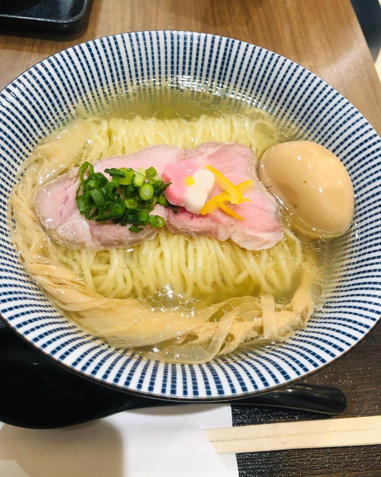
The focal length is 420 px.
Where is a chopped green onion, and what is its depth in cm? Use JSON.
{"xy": [122, 196], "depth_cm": 21.3}
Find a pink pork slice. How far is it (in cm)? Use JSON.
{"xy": [91, 231], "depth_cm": 21.2}
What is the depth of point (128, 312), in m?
0.205
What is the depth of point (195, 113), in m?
0.270
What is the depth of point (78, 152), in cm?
24.1
